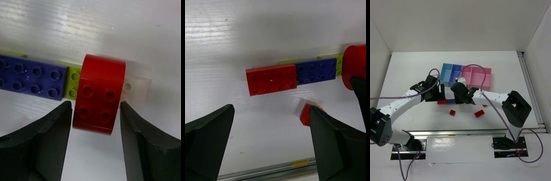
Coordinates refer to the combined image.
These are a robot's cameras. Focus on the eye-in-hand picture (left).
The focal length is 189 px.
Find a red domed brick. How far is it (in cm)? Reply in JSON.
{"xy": [99, 94], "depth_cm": 13.4}
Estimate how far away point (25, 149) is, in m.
0.064
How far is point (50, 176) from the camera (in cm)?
9.4
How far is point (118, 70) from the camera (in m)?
0.137
